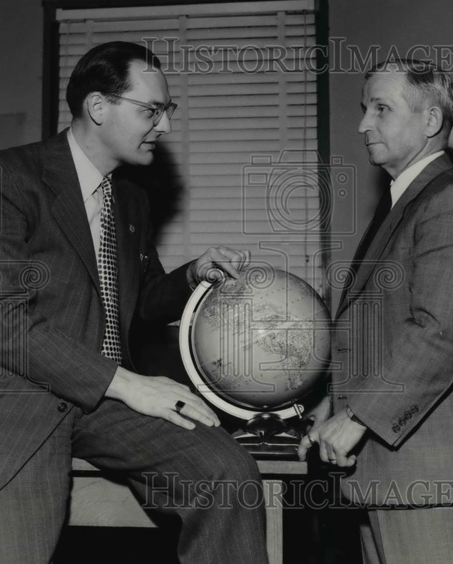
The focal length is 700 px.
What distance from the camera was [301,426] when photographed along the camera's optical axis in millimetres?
2572

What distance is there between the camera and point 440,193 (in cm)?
209

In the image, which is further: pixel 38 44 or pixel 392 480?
pixel 38 44

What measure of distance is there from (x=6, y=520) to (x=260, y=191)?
2.17 m

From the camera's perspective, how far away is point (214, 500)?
2000mm

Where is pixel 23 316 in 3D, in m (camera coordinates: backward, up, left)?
(-2.12, -0.10, 0.61)

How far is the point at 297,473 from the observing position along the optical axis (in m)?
2.29

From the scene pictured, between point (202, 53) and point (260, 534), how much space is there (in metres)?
2.52

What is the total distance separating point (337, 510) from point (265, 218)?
1577mm

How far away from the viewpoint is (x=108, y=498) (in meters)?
2.35

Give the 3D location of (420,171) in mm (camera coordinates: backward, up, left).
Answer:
(-2256, 355, -623)

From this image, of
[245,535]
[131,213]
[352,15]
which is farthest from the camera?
[352,15]

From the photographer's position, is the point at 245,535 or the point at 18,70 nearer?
the point at 245,535

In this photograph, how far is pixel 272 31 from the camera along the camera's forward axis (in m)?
3.64

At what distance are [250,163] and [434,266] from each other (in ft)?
5.66

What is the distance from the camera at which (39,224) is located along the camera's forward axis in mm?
2244

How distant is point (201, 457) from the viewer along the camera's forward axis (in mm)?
2062

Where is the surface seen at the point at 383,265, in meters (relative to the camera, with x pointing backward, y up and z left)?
(-2.23, 0.05, -0.50)

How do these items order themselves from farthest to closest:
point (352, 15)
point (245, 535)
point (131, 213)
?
point (352, 15)
point (131, 213)
point (245, 535)

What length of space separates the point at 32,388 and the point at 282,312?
2.68 ft

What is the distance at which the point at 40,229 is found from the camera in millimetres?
2243

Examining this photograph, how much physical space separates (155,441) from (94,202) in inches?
34.7

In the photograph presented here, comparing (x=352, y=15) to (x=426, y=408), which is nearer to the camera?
(x=426, y=408)
